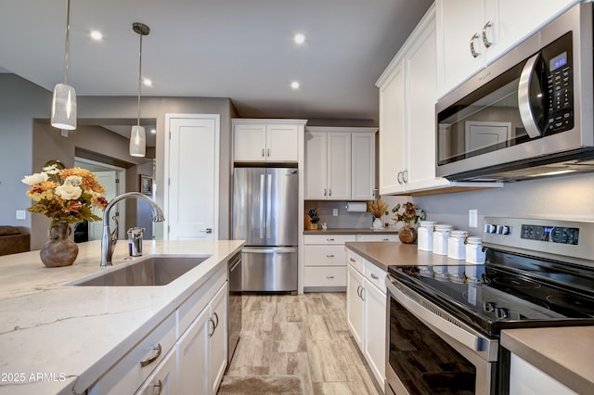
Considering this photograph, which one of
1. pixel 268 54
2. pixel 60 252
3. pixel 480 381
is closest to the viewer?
pixel 480 381

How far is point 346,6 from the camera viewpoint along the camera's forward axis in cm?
195

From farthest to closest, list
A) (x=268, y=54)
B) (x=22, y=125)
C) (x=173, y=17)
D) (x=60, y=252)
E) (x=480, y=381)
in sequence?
(x=22, y=125) → (x=268, y=54) → (x=173, y=17) → (x=60, y=252) → (x=480, y=381)

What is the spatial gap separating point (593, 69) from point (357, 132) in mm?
3442

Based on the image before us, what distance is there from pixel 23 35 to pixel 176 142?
1602mm

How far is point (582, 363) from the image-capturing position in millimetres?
560

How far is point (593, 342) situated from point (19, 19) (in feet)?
11.9

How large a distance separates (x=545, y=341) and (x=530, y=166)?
655 mm

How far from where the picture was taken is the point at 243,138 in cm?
384

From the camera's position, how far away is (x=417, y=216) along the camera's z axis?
7.58 ft

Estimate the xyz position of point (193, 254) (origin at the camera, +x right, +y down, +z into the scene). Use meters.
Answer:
(-0.67, 0.37, 1.79)

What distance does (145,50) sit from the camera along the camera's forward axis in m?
2.53

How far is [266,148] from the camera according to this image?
3.86 m

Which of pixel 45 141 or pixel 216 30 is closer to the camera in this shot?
pixel 216 30

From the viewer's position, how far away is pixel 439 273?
1.30m

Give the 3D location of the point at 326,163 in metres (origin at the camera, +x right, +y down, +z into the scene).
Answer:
(0.44, -0.51, 4.16)

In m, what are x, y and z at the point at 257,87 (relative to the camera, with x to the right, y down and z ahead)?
(-0.48, -1.33, 3.33)

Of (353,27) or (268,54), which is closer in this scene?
(353,27)

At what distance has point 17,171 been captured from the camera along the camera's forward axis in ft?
11.5

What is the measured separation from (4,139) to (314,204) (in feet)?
13.8

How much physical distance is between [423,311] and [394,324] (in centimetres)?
39

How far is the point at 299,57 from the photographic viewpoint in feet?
8.67

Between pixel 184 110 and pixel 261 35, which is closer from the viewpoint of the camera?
pixel 261 35
